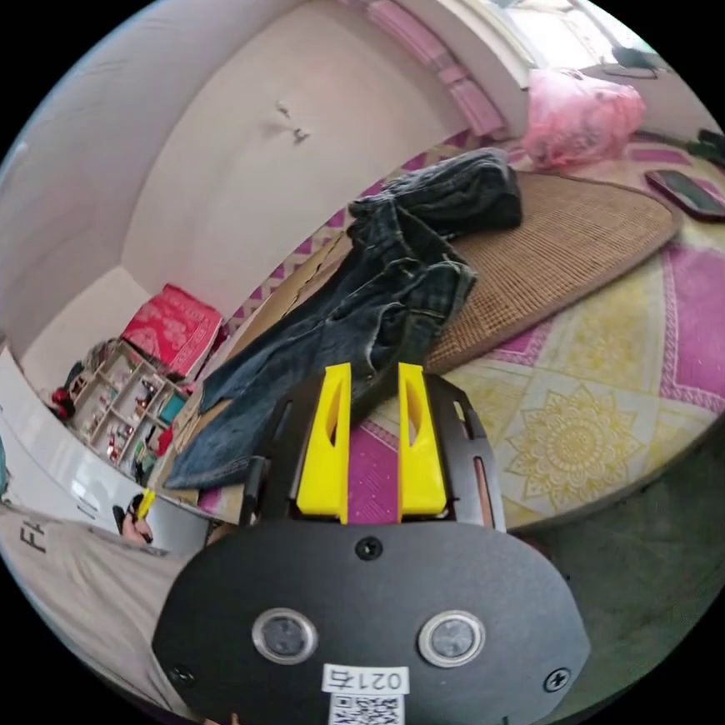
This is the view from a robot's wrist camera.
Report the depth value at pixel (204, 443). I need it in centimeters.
70.2
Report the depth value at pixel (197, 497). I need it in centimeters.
52.7
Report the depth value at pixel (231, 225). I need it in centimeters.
234.3
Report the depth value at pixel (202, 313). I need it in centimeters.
310.4
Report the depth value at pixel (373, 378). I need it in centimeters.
33.0
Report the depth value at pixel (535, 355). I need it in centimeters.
21.8
